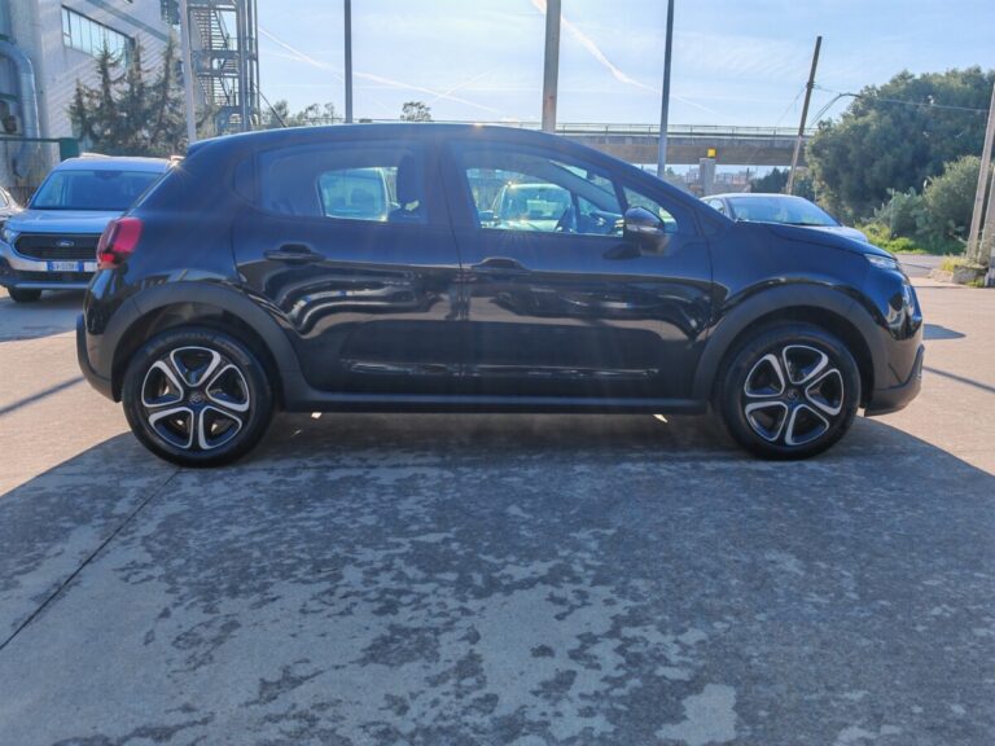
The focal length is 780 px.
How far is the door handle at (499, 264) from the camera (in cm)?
317.3
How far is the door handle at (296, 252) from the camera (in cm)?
310.2
